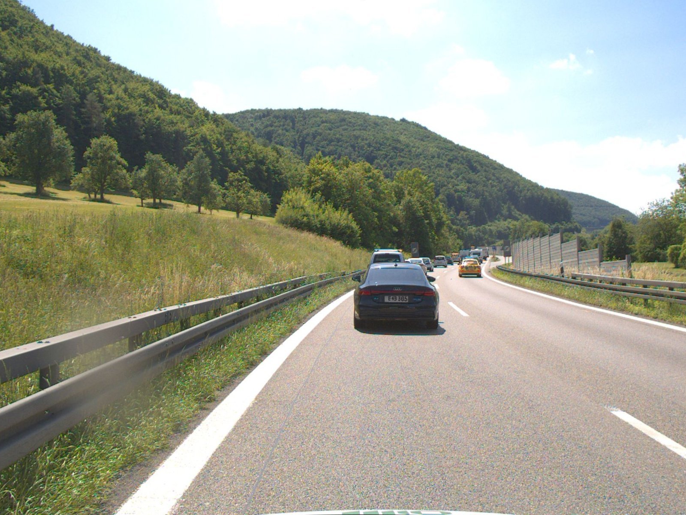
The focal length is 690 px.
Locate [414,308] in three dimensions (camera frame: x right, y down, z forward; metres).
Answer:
(1.47, 1.00, 14.16)

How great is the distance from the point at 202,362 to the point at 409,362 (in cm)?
340

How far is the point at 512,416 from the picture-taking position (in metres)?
6.86

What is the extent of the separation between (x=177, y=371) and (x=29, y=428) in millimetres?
3217

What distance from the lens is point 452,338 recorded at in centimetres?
1354

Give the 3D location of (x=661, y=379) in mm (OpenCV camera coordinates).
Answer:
(4249, 1546, 9139)

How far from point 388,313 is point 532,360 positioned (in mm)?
4101

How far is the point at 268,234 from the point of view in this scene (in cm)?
5216

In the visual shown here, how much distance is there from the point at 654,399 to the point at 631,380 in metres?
1.26

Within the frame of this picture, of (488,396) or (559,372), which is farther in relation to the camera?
(559,372)

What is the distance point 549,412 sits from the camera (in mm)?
7038

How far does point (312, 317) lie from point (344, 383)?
9.28 meters

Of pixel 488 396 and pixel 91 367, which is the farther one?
pixel 488 396

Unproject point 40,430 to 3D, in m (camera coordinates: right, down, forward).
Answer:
(-1.83, 1.00, 4.26)

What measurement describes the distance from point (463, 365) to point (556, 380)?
1538mm

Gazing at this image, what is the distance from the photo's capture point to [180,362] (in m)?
6.49

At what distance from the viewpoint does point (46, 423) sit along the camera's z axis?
4266 mm

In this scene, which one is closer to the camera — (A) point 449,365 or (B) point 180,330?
(B) point 180,330

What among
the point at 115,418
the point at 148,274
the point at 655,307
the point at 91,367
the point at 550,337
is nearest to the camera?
the point at 115,418

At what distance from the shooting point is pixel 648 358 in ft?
36.1

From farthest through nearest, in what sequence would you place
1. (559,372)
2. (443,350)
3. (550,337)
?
(550,337) → (443,350) → (559,372)

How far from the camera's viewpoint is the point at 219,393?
784 cm

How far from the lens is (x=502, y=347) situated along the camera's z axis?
12.2m
